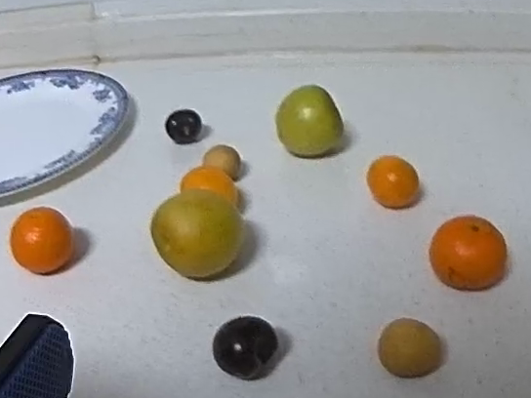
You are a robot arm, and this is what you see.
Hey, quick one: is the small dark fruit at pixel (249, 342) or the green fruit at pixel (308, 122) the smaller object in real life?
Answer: small dark fruit
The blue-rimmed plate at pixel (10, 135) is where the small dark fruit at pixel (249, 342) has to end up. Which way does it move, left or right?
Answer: left
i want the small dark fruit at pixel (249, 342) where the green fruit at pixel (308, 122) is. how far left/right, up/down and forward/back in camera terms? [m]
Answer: right by 0.025, up by 0.104 and forward by 0.151
